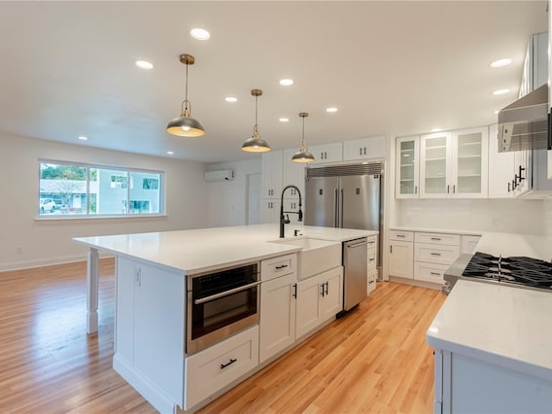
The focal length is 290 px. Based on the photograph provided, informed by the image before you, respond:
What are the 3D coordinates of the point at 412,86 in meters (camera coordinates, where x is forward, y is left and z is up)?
(2.75, -1.31, 1.16)

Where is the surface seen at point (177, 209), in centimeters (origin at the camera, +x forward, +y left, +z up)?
(776, 270, -7)

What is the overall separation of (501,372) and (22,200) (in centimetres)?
688

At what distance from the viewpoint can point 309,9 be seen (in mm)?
1688

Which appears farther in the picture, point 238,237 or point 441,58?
point 238,237

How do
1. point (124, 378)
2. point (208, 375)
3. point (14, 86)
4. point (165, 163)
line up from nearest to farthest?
point (208, 375) < point (124, 378) < point (14, 86) < point (165, 163)

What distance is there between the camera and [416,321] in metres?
3.15

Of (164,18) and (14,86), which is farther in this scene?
(14,86)

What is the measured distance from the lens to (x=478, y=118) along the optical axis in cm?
374

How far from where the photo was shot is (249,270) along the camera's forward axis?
77.3 inches

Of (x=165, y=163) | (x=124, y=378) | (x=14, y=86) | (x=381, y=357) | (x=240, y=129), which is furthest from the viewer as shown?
(x=165, y=163)

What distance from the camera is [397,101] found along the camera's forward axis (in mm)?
3167

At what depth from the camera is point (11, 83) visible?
275 centimetres

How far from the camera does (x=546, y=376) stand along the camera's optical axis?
0.67 metres

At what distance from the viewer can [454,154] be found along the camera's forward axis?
436cm

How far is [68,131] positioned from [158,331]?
14.7ft

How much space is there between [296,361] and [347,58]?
2.45m

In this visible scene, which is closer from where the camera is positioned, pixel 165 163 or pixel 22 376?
pixel 22 376

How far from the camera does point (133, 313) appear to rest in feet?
6.40

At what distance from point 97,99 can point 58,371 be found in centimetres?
269

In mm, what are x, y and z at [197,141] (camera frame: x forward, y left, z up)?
(5345, 1473, 1231)

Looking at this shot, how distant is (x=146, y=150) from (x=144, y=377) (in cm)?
539

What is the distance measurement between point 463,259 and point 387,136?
316 cm
